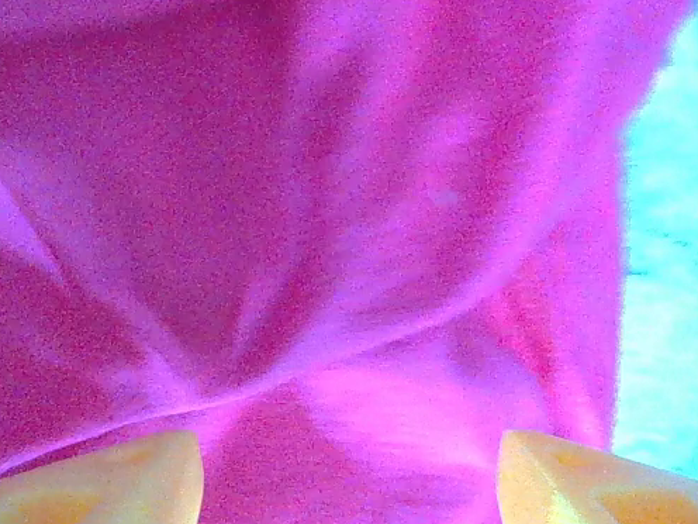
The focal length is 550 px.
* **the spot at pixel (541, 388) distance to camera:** 0.177 m
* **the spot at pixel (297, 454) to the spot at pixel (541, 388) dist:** 0.081 m
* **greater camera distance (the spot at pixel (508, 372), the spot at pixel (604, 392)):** the spot at pixel (604, 392)
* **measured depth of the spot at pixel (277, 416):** 0.147 m
